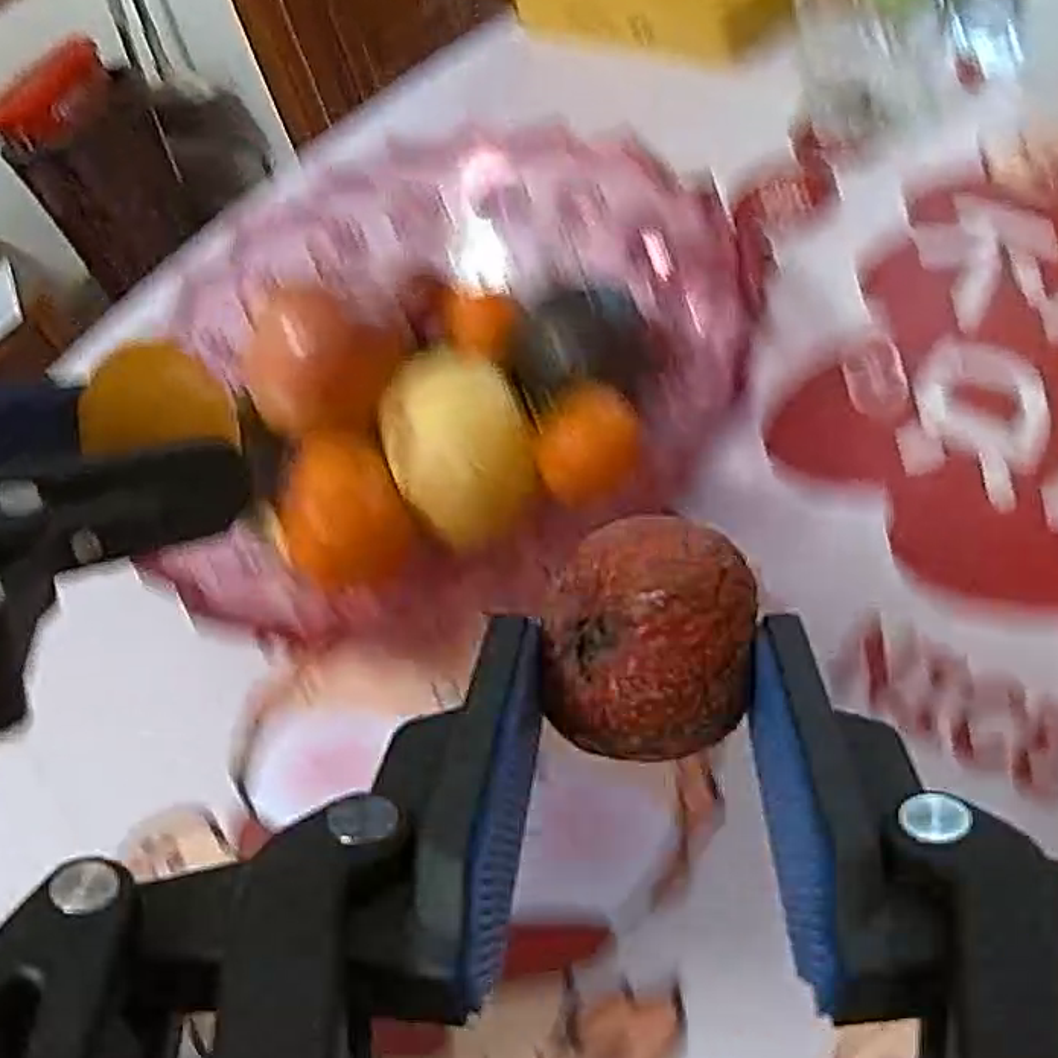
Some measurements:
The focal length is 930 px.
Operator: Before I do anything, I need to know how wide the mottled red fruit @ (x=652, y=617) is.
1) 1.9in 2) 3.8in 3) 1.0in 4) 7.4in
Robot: 3) 1.0in
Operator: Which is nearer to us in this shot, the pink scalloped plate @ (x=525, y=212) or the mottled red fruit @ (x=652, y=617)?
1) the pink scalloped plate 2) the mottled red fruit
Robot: 2) the mottled red fruit
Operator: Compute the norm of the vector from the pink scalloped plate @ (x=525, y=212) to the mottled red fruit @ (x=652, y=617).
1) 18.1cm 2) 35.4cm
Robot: 2) 35.4cm
